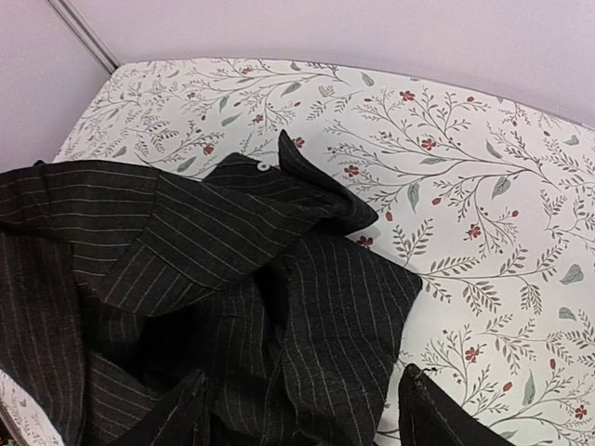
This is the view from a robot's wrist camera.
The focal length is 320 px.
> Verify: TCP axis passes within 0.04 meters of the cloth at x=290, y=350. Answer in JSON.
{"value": false}
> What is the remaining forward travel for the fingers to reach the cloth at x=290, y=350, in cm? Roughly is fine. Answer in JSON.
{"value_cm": 8}
